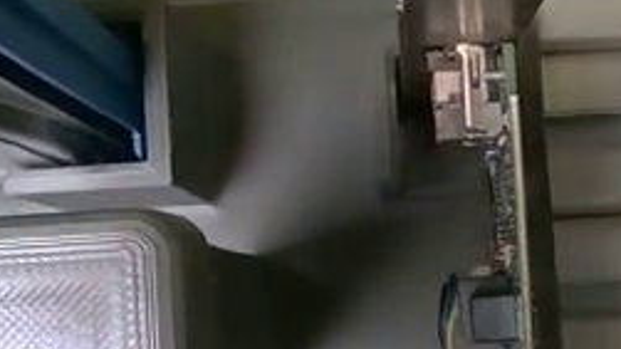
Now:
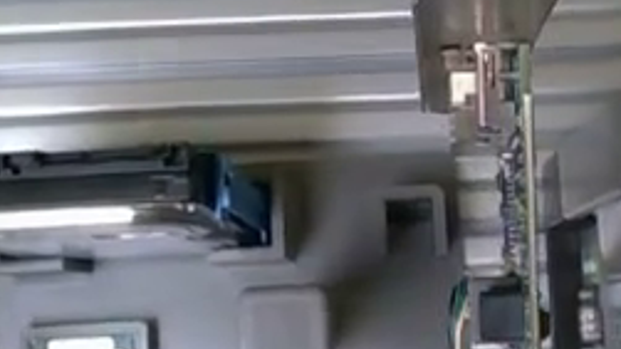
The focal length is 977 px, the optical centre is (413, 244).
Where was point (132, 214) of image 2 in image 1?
out of view
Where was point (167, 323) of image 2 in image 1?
out of view
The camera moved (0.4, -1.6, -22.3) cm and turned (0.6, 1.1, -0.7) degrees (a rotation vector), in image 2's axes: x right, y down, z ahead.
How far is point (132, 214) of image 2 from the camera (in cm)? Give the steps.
Same point in image 1: out of view, so can't triangulate
Depth by eye ≈ 30.3 cm
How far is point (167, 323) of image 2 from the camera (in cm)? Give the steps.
Same point in image 1: out of view, so can't triangulate
Depth by eye ≈ 44.6 cm
